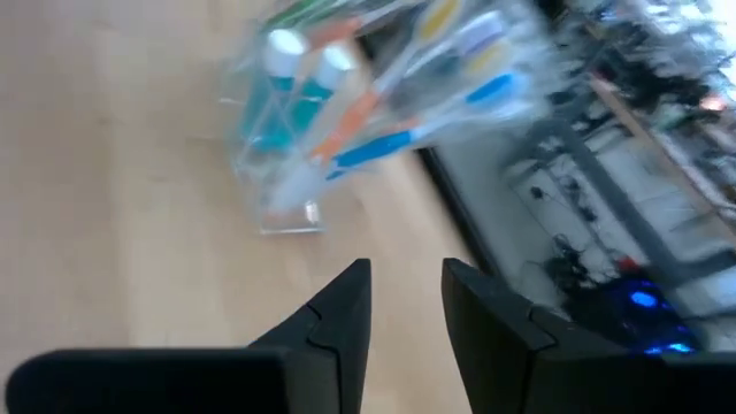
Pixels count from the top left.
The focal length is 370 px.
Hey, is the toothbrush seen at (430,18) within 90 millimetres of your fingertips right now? no
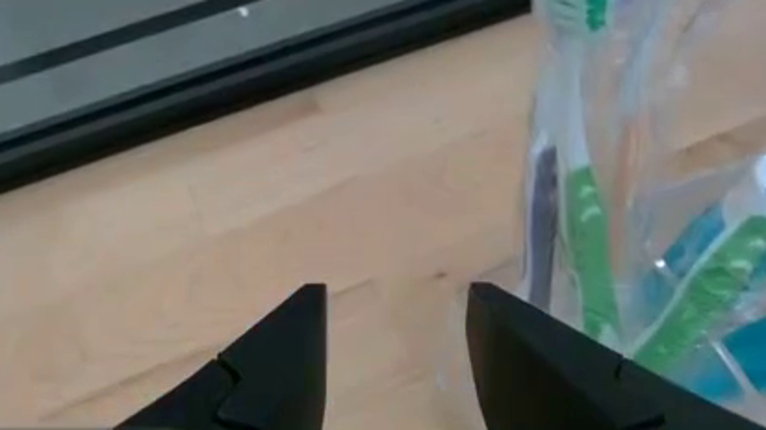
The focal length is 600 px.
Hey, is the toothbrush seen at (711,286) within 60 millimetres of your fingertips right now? no
